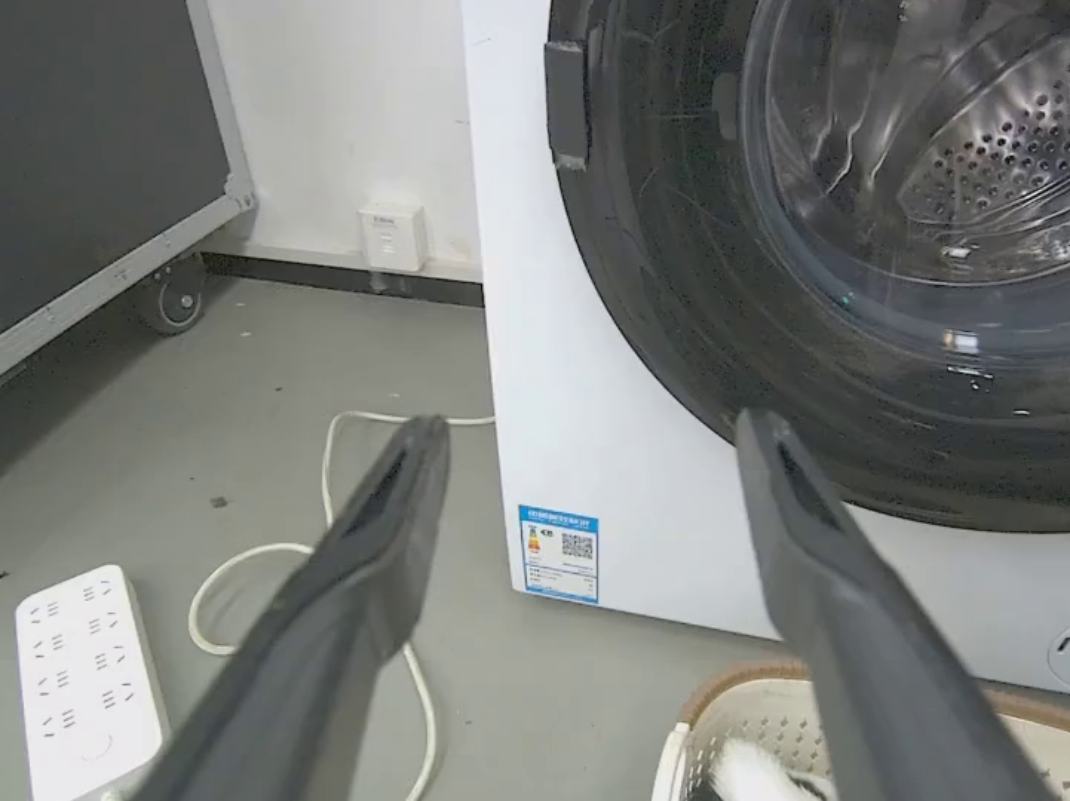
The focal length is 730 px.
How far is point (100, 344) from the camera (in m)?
1.097
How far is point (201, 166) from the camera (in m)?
1.039
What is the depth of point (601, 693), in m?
0.610
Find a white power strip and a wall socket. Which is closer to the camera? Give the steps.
White power strip: at (92, 702), depth ≈ 57.7 cm
Wall socket: at (389, 220), depth ≈ 110.8 cm
Comparison: 57.7 < 110.8
Answer: white power strip
